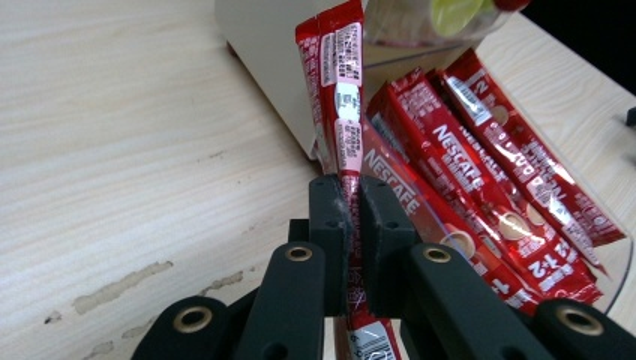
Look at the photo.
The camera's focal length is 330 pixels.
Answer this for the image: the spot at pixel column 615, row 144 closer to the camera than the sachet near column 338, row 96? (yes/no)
No.
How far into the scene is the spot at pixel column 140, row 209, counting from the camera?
0.184 meters.
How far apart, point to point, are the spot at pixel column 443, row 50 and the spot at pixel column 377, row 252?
0.156 meters or so.
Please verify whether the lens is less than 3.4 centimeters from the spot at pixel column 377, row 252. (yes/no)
No.
